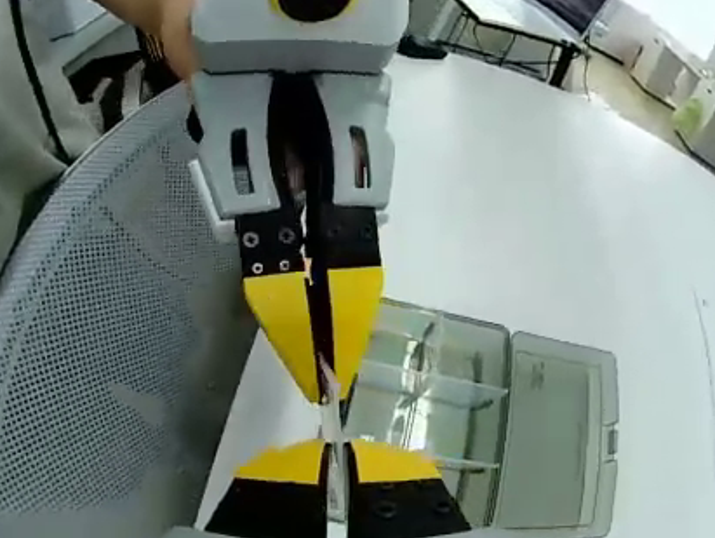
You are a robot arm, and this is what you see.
**Question:** Between the table at 557,221 and the surface at 491,314, which is at greater depth?
**Answer:** the table at 557,221

**Question:** Hey, which is nearer the camera, the surface at 533,21 or the surface at 475,169?
**Answer:** the surface at 475,169

**Question:** Guess how far the surface at 256,72 is from the lens. [mm]
**Answer:** 122 mm

**Question:** How much depth separates the surface at 326,176 from the surface at 42,389? [mm]
**Answer:** 28 mm

**Question:** Let me check the distance from the table at 557,221 to the surface at 239,28. [mm]
**Answer:** 424 mm

